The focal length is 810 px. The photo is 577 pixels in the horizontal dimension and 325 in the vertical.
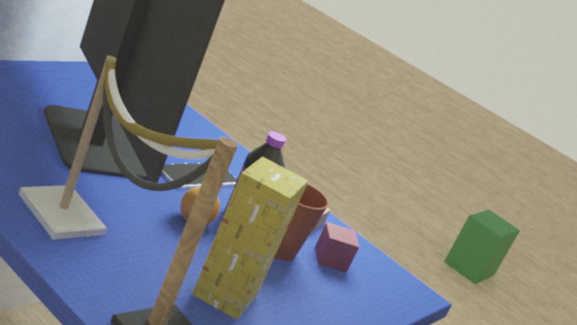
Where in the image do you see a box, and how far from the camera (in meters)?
(249, 236), 1.061 meters

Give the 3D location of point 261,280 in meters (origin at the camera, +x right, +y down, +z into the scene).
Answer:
(-0.038, 0.165, 1.140)

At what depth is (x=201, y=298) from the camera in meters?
1.110

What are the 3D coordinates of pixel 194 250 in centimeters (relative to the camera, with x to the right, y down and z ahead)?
(-11.1, 10.4, 95.7)

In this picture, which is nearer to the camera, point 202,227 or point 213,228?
point 202,227

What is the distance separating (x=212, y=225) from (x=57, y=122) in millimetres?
337

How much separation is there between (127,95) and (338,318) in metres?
0.490

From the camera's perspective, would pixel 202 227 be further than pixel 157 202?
No

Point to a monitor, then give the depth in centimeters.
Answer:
(144,52), 127.7 centimeters

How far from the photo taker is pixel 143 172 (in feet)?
4.441

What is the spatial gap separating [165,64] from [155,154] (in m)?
0.135

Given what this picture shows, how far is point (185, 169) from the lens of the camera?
1.428 m

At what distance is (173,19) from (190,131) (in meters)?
0.438

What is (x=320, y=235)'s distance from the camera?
1.365 m

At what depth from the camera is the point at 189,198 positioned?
4.128ft

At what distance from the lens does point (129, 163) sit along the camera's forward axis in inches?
53.66

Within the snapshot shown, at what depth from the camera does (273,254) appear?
3.700 feet

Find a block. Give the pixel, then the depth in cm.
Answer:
[336, 247], 131.6 cm

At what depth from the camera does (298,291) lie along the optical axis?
1230 mm
